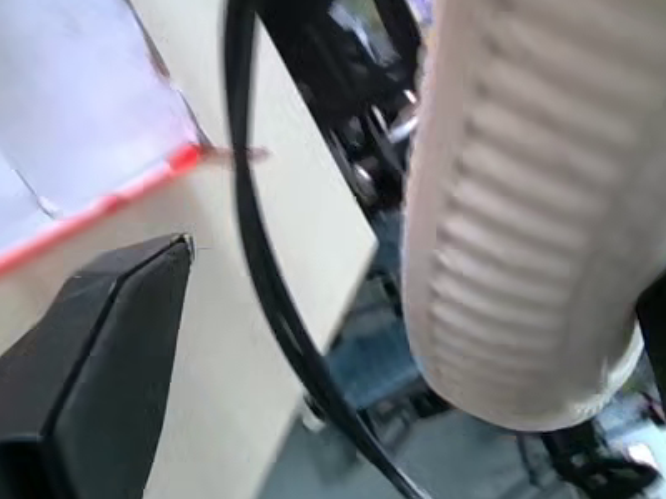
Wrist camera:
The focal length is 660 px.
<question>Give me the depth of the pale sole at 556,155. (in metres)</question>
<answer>0.065</answer>
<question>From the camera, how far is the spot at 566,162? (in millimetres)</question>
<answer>65</answer>
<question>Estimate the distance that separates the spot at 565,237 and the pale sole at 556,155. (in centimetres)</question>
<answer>1.0</answer>
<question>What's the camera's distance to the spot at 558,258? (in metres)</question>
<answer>0.073</answer>
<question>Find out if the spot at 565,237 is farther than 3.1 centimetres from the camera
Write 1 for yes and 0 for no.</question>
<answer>1</answer>
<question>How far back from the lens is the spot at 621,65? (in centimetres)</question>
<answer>5.9</answer>
